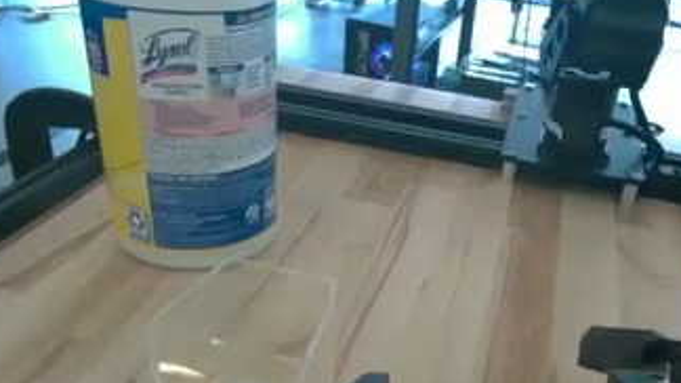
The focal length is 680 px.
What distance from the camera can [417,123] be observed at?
2.232 ft

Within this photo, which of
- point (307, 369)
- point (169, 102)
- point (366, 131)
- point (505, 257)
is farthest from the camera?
point (366, 131)

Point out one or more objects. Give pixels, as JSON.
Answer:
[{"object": "clear plastic organizer", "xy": [219, 381]}]

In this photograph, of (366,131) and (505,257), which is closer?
(505,257)

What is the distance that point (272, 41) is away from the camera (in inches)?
16.74

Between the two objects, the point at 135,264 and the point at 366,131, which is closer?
the point at 135,264

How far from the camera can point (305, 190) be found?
566 millimetres

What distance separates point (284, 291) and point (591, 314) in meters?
0.200

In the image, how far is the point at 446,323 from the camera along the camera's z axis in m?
0.413

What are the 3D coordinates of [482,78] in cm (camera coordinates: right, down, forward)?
(58.7, -45.7, 280.6)

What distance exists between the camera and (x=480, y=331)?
405mm

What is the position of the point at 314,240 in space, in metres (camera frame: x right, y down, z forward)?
(-0.017, 0.036, 0.495)

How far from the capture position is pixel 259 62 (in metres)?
0.417

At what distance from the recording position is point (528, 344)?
395 millimetres

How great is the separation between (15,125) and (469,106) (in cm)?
43.8

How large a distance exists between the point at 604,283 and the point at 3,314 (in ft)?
1.241

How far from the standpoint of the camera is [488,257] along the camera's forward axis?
48.2cm

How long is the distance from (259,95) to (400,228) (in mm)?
154
